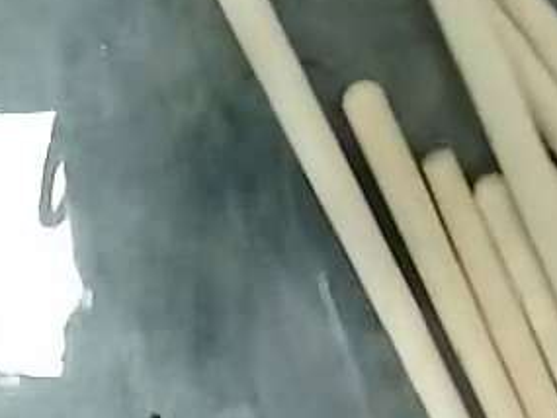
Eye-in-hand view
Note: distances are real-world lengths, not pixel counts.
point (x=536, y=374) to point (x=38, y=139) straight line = 0.083 m.
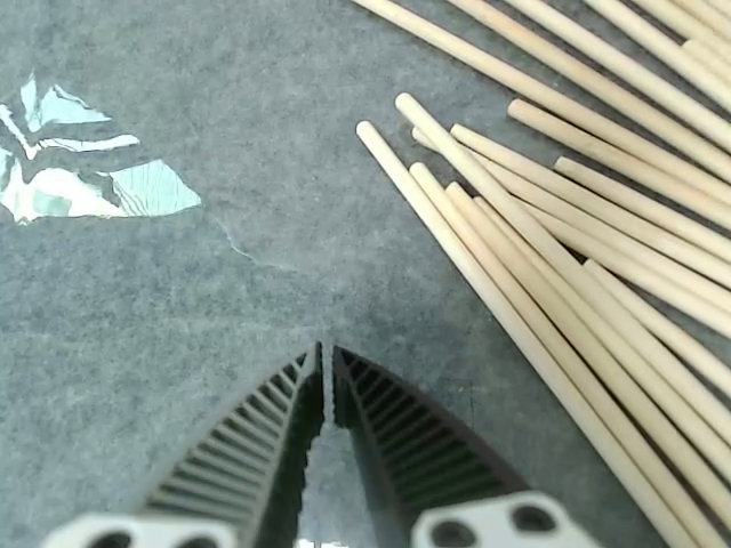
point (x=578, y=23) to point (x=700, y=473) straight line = 0.141 m.
